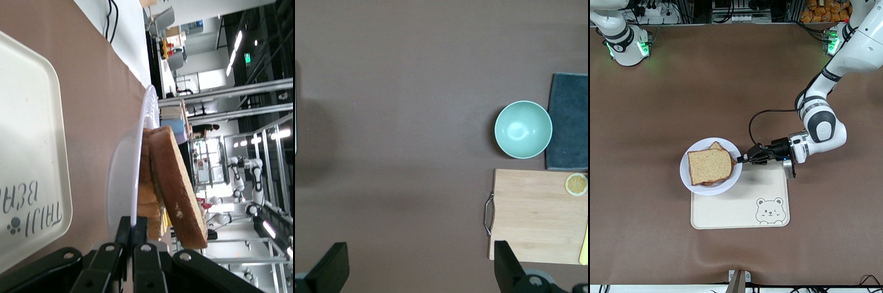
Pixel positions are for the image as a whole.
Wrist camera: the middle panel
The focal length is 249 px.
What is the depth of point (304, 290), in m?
0.10
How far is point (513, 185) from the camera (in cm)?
61.9
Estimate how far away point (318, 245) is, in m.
0.65
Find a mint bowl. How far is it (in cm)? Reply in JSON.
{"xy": [523, 128], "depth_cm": 60.6}
